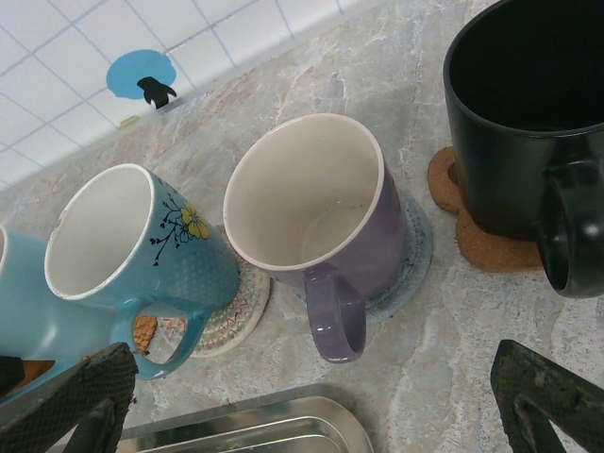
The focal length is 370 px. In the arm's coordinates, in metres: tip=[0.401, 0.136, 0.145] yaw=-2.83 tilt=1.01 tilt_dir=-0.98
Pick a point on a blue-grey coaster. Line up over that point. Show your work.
Blue-grey coaster: at (418, 249)
Where the gripper would land: (413, 397)
Gap right in the image ≈ 0.015 m
Gap up in the image ≈ 0.083 m
Image right, in the arm's axes = (cos(yaw), sin(yaw)) = (cos(-2.83), sin(-2.83)) = (-0.952, -0.307)
Image up, in the arm's axes = (-sin(yaw), cos(yaw)) = (0.307, -0.952)
Move = gap right * image right + gap up * image up = 0.015 * (-0.952, -0.307) + 0.083 * (0.307, -0.952) = (0.011, -0.084) m
Goal = tip + move = (0.401, 0.136) + (0.011, -0.084) = (0.412, 0.052) m
Distance to move = sqrt(0.011^2 + (-0.084)^2) = 0.085 m
Lined up before the move (within 0.02 m)? 0.085 >= 0.02, so no
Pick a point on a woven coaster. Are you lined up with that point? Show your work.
Woven coaster: at (236, 316)
Where the gripper would land: (413, 397)
Gap right in the image ≈ -0.116 m
Gap up in the image ≈ 0.055 m
Image right, in the arm's axes = (cos(yaw), sin(yaw)) = (cos(-2.83), sin(-2.83)) = (-0.952, -0.307)
Image up, in the arm's axes = (-sin(yaw), cos(yaw)) = (0.307, -0.952)
Move = gap right * image right + gap up * image up = -0.116 * (-0.952, -0.307) + 0.055 * (0.307, -0.952) = (0.127, -0.017) m
Goal = tip + move = (0.401, 0.136) + (0.127, -0.017) = (0.528, 0.119) m
Distance to move = sqrt(0.127^2 + (-0.017)^2) = 0.128 m
Lined up (within 0.02 m)? 0.128 >= 0.02, so no
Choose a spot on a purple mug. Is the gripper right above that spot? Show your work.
Purple mug: at (312, 212)
Where the gripper would land: (413, 397)
Gap right in the image ≈ -0.048 m
Gap up in the image ≈ 0.116 m
Image right, in the arm's axes = (cos(yaw), sin(yaw)) = (cos(-2.83), sin(-2.83)) = (-0.952, -0.307)
Image up, in the arm's axes = (-sin(yaw), cos(yaw)) = (0.307, -0.952)
Move = gap right * image right + gap up * image up = -0.048 * (-0.952, -0.307) + 0.116 * (0.307, -0.952) = (0.081, -0.096) m
Goal = tip + move = (0.401, 0.136) + (0.081, -0.096) = (0.482, 0.040) m
Distance to move = sqrt(0.081^2 + (-0.096)^2) = 0.126 m
Lined up (within 0.02 m)? 0.126 >= 0.02, so no
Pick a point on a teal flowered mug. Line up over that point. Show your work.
Teal flowered mug: at (122, 249)
Where the gripper would land: (413, 397)
Gap right in the image ≈ -0.166 m
Gap up in the image ≈ 0.089 m
Image right, in the arm's axes = (cos(yaw), sin(yaw)) = (cos(-2.83), sin(-2.83)) = (-0.952, -0.307)
Image up, in the arm's axes = (-sin(yaw), cos(yaw)) = (0.307, -0.952)
Move = gap right * image right + gap up * image up = -0.166 * (-0.952, -0.307) + 0.089 * (0.307, -0.952) = (0.185, -0.034) m
Goal = tip + move = (0.401, 0.136) + (0.185, -0.034) = (0.586, 0.102) m
Distance to move = sqrt(0.185^2 + (-0.034)^2) = 0.188 m
Lined up before the move (within 0.02 m)? 0.188 >= 0.02, so no
